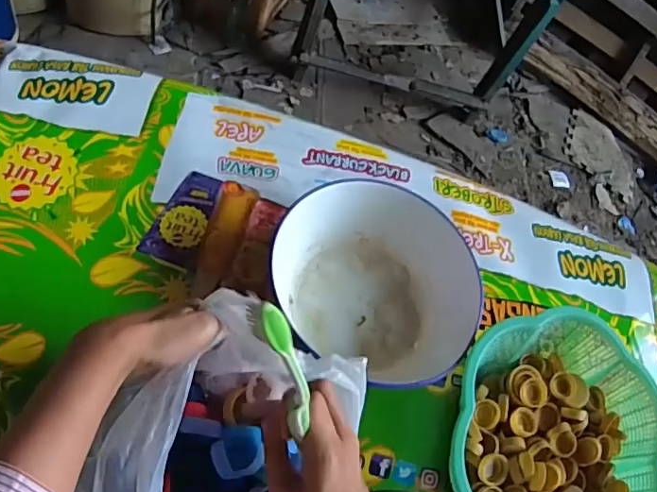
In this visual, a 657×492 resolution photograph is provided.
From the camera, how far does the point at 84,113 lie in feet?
2.094

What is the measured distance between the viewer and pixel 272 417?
37.9 centimetres

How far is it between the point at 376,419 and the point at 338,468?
0.924 ft

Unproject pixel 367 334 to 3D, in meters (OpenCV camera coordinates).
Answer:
(0.040, 0.089, 0.585)

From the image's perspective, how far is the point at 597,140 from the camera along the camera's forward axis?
206.5 centimetres

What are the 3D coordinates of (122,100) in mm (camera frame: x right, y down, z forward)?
(-244, -181, 660)

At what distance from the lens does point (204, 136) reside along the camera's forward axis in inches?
25.90

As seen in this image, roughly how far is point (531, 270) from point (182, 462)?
1.536 ft

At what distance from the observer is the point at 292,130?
2.275ft

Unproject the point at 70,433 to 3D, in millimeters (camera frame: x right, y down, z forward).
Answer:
(-149, 107, 301)

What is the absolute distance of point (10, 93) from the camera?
2.059 feet

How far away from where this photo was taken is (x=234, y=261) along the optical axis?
589 millimetres

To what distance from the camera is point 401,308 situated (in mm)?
608

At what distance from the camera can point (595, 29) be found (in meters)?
1.982
